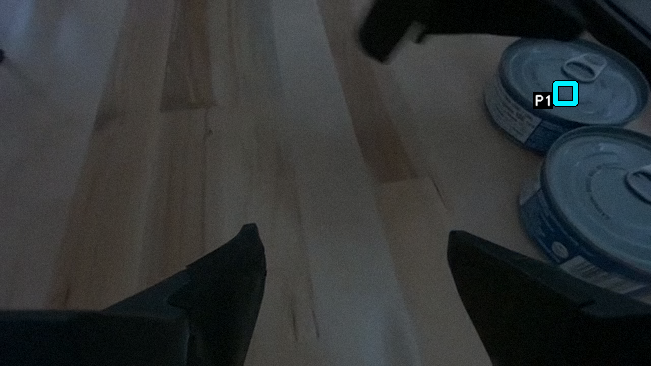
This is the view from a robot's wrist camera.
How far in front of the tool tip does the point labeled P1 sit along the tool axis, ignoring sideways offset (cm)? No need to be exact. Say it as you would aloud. eleven centimetres
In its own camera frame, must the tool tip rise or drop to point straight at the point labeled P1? up
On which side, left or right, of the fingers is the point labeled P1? right
